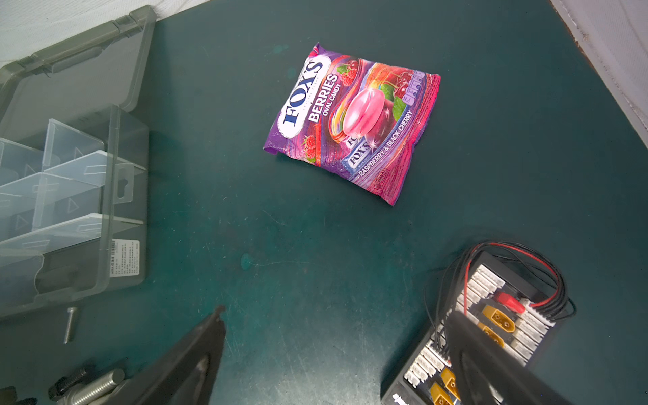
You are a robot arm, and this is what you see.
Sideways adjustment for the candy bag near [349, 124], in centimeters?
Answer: right: 1.8
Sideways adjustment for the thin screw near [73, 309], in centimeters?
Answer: left: 29.4
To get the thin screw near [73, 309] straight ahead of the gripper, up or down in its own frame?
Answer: down
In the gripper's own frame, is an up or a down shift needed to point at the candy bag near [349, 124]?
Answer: up
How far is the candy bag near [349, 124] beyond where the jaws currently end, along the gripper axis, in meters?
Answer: 0.166
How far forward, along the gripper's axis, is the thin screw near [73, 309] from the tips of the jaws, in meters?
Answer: 0.117
